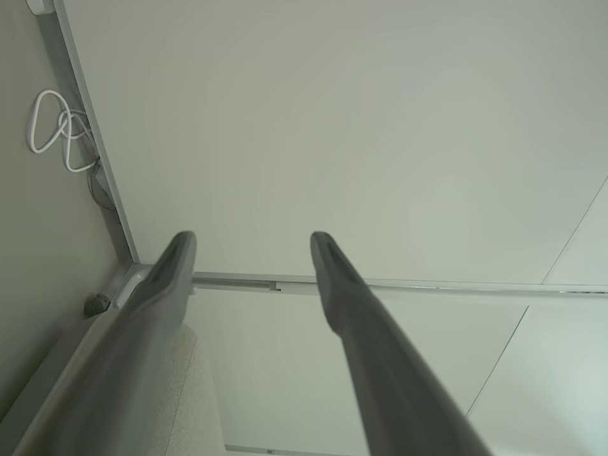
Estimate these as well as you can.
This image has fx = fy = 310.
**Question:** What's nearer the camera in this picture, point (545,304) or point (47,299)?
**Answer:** Point (47,299).

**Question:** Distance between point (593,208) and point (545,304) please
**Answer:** 0.303 m.

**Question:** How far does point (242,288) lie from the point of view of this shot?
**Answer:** 0.941 m.

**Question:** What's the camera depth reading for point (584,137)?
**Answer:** 0.716 m.

